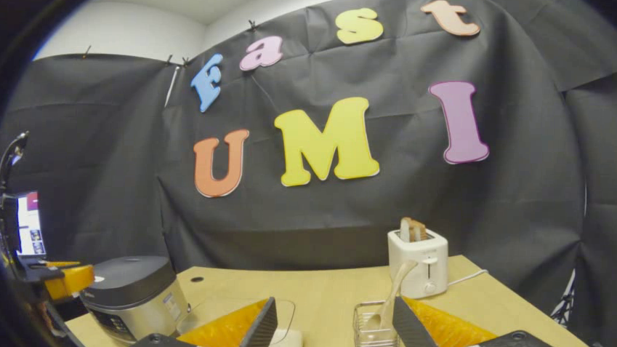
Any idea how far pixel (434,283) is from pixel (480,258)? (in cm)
Straight line: 31.9 cm.
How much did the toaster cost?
Can't tell from the photo
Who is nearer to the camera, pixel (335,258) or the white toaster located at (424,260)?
The white toaster located at (424,260) is closest.
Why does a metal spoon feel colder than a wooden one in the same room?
Metal conducts heat away from your hand faster than wood does.
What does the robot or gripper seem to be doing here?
Possibly handling toast at a table
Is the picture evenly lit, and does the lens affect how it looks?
The scene is fairly well lit, but the wide-angle lens bends the view and darkens the corners.
